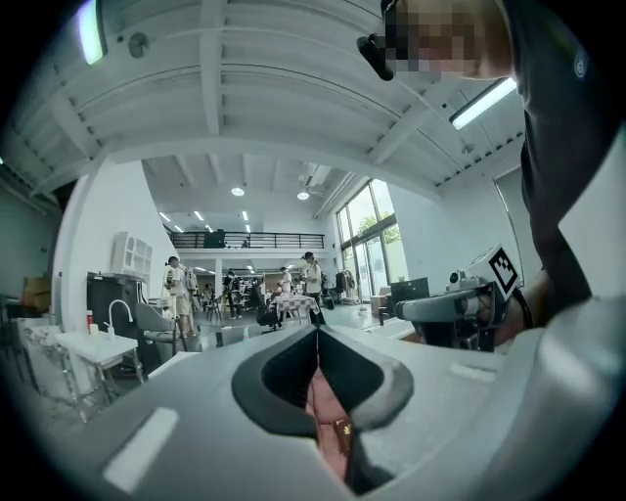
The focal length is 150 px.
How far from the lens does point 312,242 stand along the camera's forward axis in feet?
24.599

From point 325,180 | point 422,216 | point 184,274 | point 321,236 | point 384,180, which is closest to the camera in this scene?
point 384,180

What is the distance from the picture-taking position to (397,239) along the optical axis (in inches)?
158.71

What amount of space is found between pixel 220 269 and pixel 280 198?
451.5cm

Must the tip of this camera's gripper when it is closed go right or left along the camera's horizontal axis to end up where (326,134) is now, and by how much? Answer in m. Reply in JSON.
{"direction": "right", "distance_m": 0.112}

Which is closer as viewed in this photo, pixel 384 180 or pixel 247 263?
pixel 384 180

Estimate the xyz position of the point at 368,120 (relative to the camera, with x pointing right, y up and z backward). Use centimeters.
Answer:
(58.2, 148.2, -125.4)

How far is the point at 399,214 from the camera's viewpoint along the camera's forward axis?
3569 mm

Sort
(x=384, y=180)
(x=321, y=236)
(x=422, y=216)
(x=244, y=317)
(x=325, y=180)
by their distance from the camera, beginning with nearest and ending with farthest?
(x=384, y=180)
(x=422, y=216)
(x=244, y=317)
(x=325, y=180)
(x=321, y=236)

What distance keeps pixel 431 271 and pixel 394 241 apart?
5.266 ft

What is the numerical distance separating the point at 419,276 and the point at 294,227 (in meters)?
5.831

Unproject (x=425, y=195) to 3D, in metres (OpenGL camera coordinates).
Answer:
(2.097, 1.117, -2.312)

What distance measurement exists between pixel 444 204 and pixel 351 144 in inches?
93.96

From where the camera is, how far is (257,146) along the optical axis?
4.151 ft

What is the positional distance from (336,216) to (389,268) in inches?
153.29

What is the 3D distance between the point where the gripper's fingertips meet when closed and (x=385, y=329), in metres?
1.422

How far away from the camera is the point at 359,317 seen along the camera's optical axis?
147.95 inches

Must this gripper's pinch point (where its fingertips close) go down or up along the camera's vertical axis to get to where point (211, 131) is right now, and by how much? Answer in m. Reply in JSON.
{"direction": "up", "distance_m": 1.239}

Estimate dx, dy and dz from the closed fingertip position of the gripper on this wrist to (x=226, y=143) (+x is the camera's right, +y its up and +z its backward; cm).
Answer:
(-91.2, 117.0, -103.2)

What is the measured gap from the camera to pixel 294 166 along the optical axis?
17.909 feet

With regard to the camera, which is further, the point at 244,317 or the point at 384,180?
the point at 244,317

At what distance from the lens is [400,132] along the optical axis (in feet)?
4.011

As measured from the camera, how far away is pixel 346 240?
6.425 m

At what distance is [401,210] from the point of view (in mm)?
3491

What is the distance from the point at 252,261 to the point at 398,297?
6215mm

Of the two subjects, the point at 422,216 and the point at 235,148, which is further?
the point at 422,216

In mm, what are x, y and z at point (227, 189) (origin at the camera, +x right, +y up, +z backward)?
(-4283, 3118, -6156)
